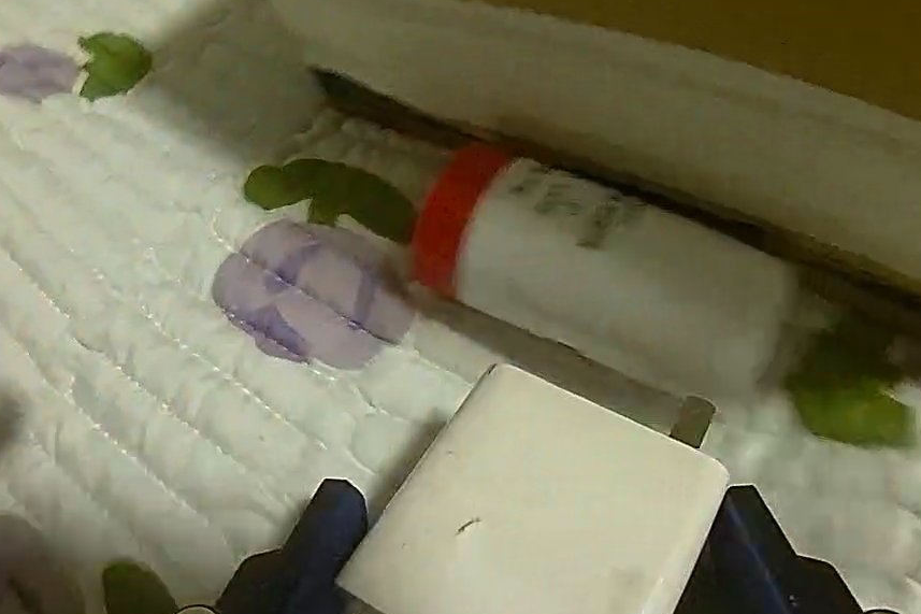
Give me the width of the bottle at <650, 294>, please. Use meters.

Around 0.033m across.

Please, the length of the bottle at <650, 294> in meters?

It measures roughly 0.078m.

